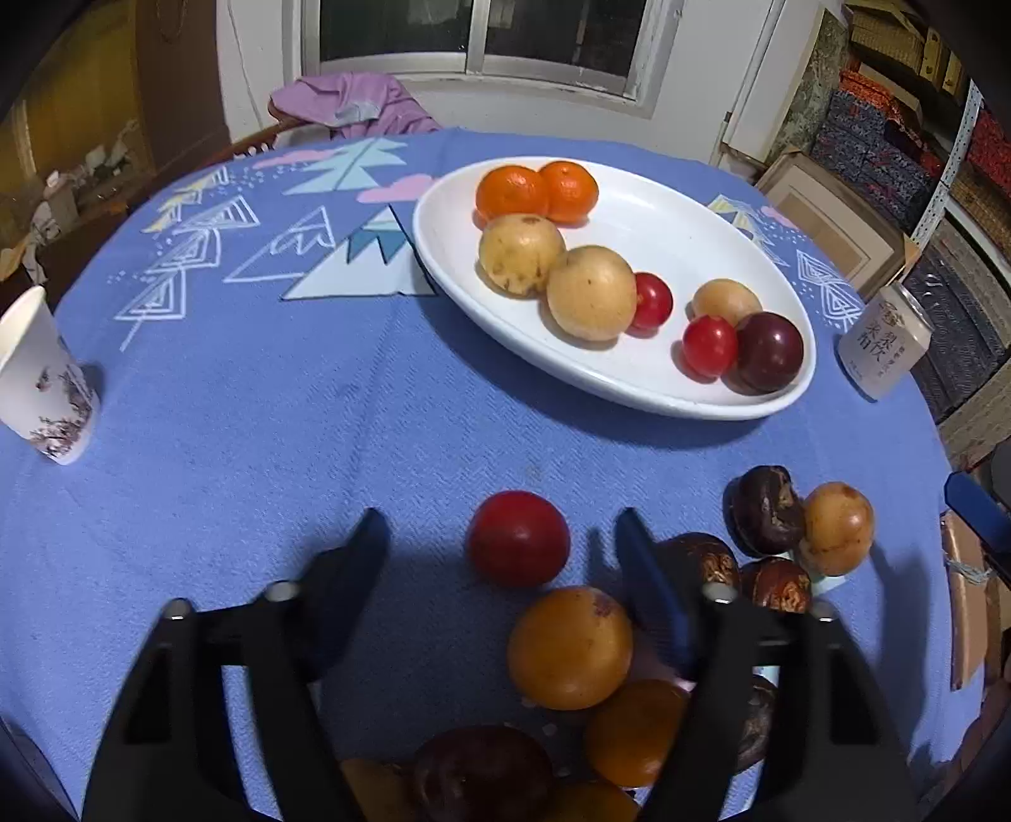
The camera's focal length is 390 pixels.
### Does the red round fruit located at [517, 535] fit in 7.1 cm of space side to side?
Yep.

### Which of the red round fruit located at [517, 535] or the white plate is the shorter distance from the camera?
The red round fruit.

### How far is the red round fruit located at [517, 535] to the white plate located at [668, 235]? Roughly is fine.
27 cm.

